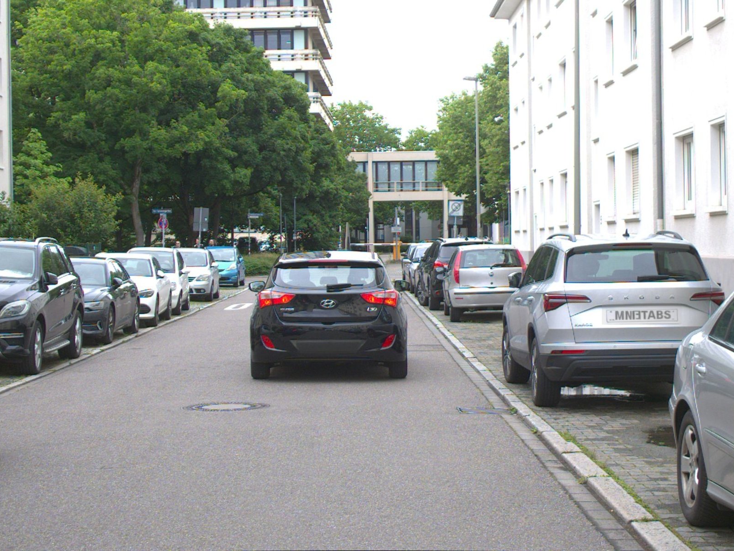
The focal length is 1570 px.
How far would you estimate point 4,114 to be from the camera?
57355mm

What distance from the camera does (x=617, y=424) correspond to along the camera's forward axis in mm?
13295

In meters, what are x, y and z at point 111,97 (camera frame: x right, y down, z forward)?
(-11.84, -8.17, 72.74)

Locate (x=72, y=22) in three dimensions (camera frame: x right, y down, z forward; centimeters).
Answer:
(-1401, -1197, 7473)

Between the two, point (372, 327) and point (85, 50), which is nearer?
point (372, 327)

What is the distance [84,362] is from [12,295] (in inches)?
101

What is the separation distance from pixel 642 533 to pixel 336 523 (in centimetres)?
165

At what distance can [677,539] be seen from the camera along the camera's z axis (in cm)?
815

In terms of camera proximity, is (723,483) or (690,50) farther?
(690,50)

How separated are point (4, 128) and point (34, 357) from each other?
39143 millimetres

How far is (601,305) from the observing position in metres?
13.9

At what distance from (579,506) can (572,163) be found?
1415 inches

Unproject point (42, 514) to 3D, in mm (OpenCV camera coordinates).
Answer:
(-1880, 1372, 9103)

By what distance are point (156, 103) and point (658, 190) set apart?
47.7 meters

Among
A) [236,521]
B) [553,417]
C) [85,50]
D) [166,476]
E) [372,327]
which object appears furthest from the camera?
[85,50]

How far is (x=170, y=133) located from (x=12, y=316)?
54684 millimetres

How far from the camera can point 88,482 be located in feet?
33.6

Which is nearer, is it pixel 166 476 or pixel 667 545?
pixel 667 545

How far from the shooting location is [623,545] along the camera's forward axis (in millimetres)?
8148

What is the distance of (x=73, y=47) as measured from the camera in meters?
73.5

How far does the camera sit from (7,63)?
5959 cm

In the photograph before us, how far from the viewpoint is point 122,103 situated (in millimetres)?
73170

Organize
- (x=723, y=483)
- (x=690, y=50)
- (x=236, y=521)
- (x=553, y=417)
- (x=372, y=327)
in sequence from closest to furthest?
(x=723, y=483), (x=236, y=521), (x=553, y=417), (x=372, y=327), (x=690, y=50)
